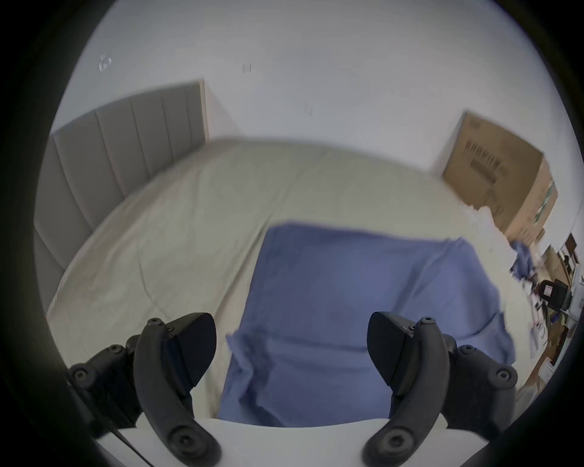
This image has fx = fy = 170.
Measured from the camera, the point at (338, 347) is 19.8 centimeters away.
The camera depth at the point at (349, 356) is 18.8 centimeters.
The photo places the point at (195, 240) at a depth of 30.8 centimeters.
In the comparison between the point at (356, 346) and the point at (260, 262), the closer to the camera is the point at (356, 346).
